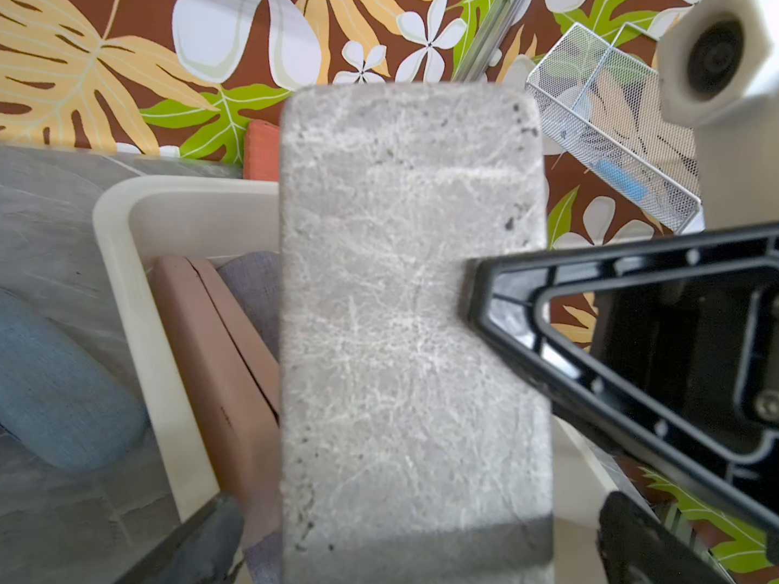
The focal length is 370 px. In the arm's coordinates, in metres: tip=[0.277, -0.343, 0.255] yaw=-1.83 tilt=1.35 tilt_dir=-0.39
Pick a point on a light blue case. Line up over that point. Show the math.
Light blue case: pixel (17, 375)
Going straight down, the gripper lands at: (419, 514)
Offset right in the picture: about -0.183 m
Offset up in the picture: about 0.114 m
Picture right, in the arm's axes = (cos(yaw), sin(yaw)) = (cos(-1.83), sin(-1.83)) = (-0.256, -0.967)
Picture up, in the arm's axes = (-sin(yaw), cos(yaw)) = (0.967, -0.256)
Move = offset right * picture right + offset up * picture up = -0.183 * (-0.256, -0.967) + 0.114 * (0.967, -0.256) = (0.157, 0.148) m
New position = tip + move = (0.277, -0.343) + (0.157, 0.148) = (0.434, -0.195) m
Distance to move = sqrt(0.157^2 + 0.148^2) = 0.216 m
Lined up before moving (within 0.02 m)? 0.216 >= 0.02, so no
